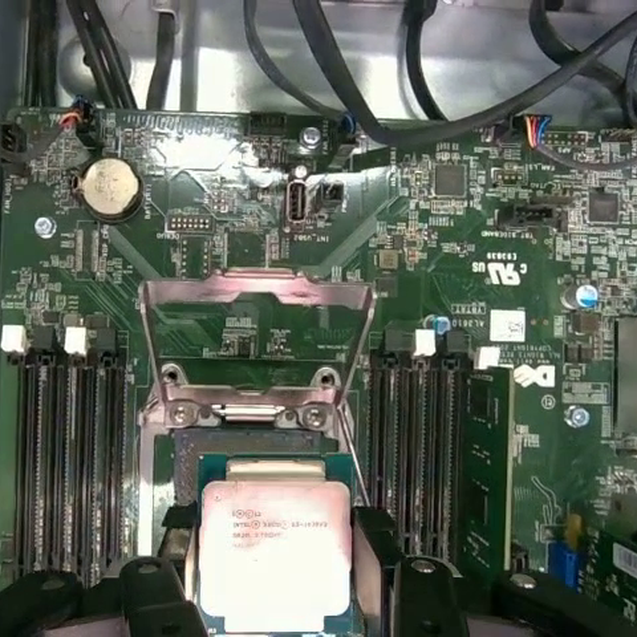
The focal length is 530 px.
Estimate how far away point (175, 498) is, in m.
0.181
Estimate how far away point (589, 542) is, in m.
0.174
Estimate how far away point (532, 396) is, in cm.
19.2
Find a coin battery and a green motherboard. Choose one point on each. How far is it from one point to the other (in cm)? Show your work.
Coin battery: at (104, 186), depth ≈ 18.3 cm
Green motherboard: at (222, 226), depth ≈ 19.1 cm
Offset in the image plane ≈ 4.3 cm
Depth offset = 19.1 − 18.3 = 0.8 cm
Straight-line distance = √(offset in the image plane² + depth offset²) = √(4.3² + 0.8²) = 4.4 cm
